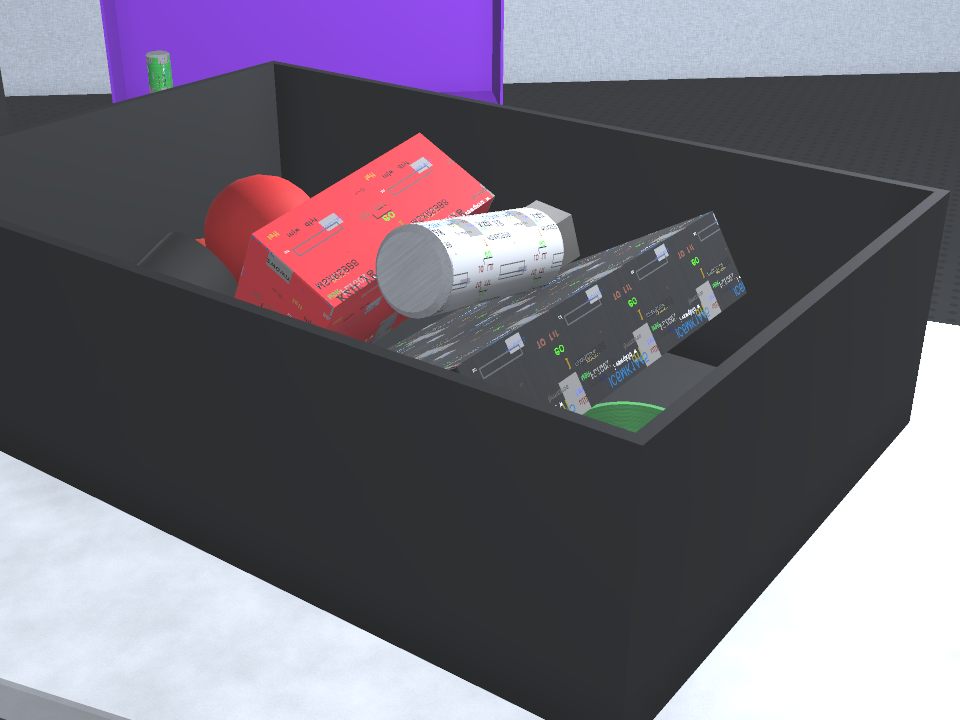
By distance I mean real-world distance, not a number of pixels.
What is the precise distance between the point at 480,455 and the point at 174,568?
24.7 centimetres

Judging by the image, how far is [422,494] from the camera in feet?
2.01

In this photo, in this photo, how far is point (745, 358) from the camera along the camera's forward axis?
59.3cm

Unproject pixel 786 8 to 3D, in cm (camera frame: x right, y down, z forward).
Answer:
(104.2, -119.5, 429.7)

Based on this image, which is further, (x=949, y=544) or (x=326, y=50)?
(x=326, y=50)

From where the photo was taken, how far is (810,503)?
0.74 meters

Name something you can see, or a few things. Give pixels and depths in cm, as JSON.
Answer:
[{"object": "can", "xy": [467, 260], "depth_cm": 70.5}]

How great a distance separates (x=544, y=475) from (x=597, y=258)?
1.012 ft

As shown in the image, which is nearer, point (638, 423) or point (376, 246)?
point (638, 423)

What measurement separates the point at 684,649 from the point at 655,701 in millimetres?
31

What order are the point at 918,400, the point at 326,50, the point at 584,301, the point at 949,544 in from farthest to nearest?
the point at 326,50 > the point at 918,400 > the point at 949,544 > the point at 584,301

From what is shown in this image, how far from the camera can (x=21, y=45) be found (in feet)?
13.35

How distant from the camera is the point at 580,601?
0.57 metres

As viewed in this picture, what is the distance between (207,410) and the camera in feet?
2.27

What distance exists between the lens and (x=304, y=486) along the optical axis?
665 millimetres

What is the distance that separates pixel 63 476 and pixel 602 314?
36.6 centimetres

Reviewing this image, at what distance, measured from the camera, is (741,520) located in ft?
2.13

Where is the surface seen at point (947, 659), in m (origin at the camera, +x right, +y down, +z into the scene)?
(0.245, 0.157, 0.663)
